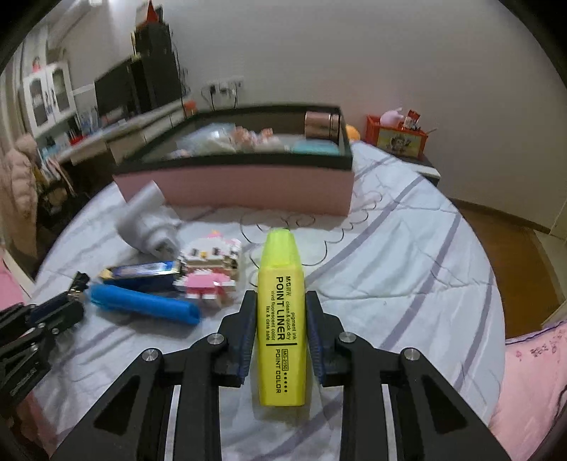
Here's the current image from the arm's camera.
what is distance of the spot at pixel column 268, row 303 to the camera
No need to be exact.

104 millimeters.

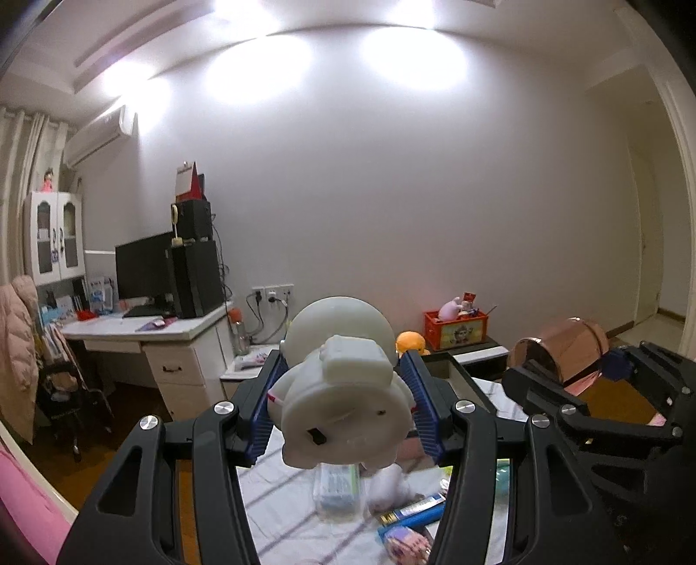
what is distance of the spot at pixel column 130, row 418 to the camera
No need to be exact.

1274 millimeters.

